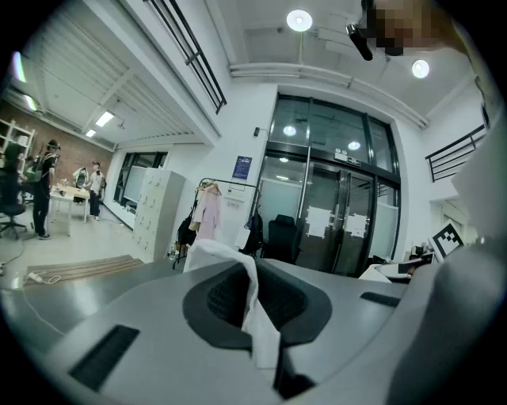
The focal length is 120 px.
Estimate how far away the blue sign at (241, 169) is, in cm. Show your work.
Physical size: about 46.2 cm
Opposite edges: (239, 179), (244, 156)
Size in pixels = sqrt((244 - 239)^2 + (179 - 156)^2) = 24 px
Distance from the camera = focal length * physical size / size in pixels = 120 * 46.2 / 24 = 231.0 cm
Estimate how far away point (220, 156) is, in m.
2.39
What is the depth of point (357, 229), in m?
2.00
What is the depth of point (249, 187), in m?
2.17
